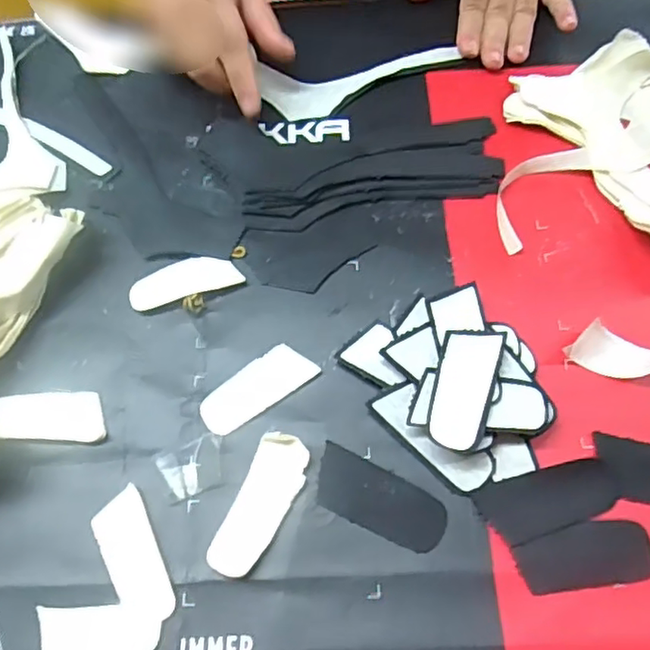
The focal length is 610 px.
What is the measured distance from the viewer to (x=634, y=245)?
1.259 feet

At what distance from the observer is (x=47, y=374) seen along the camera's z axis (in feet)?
1.17

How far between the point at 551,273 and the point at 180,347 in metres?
0.23

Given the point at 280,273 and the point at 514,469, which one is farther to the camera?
the point at 280,273

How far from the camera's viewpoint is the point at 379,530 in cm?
32.3

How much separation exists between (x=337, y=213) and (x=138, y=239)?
129mm

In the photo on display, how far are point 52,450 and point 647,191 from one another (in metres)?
0.39

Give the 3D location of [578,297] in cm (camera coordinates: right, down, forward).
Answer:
(15.6, -1.7, 37.5)

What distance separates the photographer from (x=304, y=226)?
0.39 meters

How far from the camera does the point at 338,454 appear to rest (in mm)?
340

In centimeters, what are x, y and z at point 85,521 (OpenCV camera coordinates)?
(-12.7, 10.5, 32.5)

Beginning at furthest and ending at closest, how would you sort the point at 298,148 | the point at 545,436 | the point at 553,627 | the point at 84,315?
the point at 298,148, the point at 84,315, the point at 545,436, the point at 553,627

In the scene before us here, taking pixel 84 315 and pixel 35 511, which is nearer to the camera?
pixel 35 511

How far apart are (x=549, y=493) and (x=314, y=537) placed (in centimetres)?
12.8

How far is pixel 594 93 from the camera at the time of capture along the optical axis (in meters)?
0.42

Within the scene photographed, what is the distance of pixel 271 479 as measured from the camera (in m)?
0.33

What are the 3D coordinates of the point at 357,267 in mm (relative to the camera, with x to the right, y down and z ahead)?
(20, -36, 383)

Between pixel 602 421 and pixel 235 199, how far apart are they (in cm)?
26.2

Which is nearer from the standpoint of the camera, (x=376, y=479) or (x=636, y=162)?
(x=376, y=479)

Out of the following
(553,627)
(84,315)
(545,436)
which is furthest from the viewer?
(84,315)

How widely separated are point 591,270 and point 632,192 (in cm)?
6.1

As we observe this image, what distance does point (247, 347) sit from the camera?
0.37 meters

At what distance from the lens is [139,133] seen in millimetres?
427
